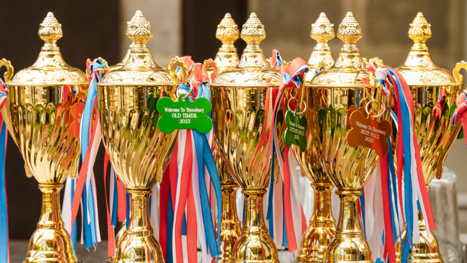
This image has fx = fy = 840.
**Which is largest, the blue ribbon at [86, 145] or the green bone-shaped tag at [184, 114]? Format: JSON**
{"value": "blue ribbon"}

**The green bone-shaped tag at [184, 114] is how far from the camera in mm? Format: JSON**
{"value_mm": 755}

**Estimate the distance from the camera to the hanging ribbon tassel at [286, 160]. [mm] Format: JSON**
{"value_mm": 788}

**Exceeds 31 millimetres in width: the trophy lid at [49, 62]? Format: JSON**
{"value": true}

**Estimate the physical length of the hanging ribbon tassel at [286, 160] from the picture. [mm] Format: JSON**
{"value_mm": 195}

**Find the depth of the red ribbon at [106, 205]. [mm] Format: JSON**
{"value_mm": 856}

